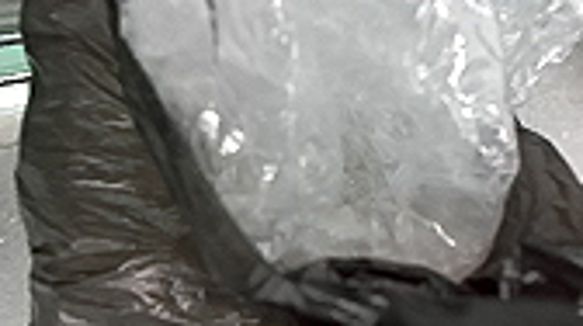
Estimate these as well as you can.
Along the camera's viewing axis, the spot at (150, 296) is 142 mm out.
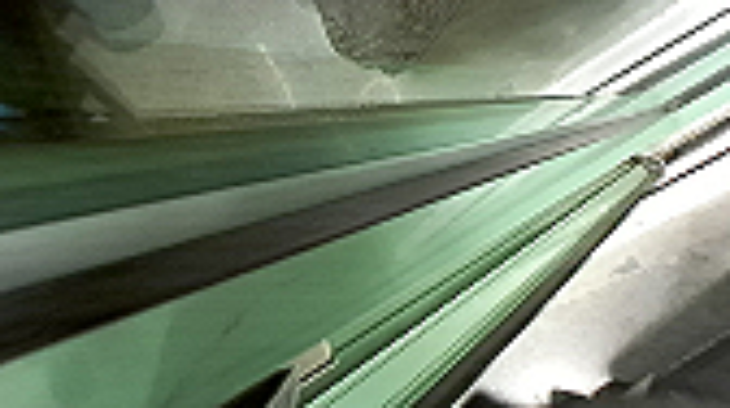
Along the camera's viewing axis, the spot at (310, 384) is 164 mm out.
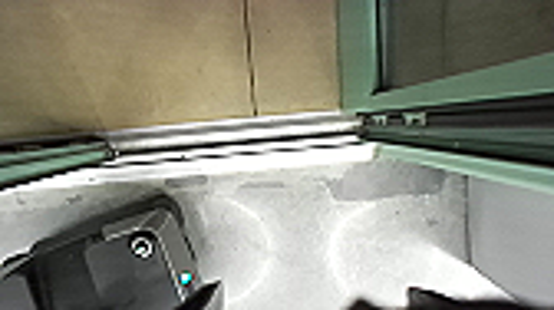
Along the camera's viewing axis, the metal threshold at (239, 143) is 1079 mm out.
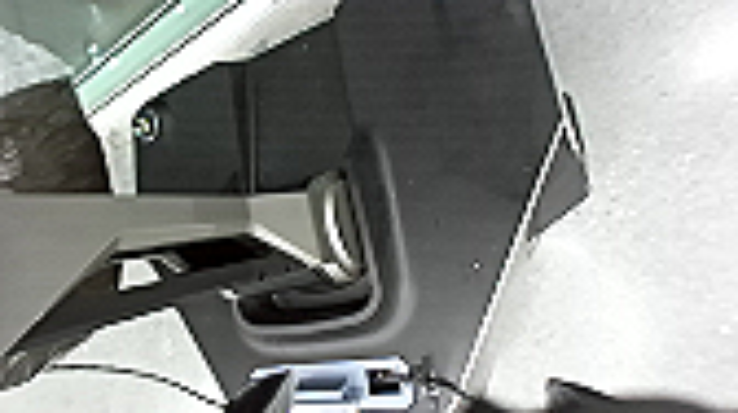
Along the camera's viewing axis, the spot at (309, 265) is 367 mm out.
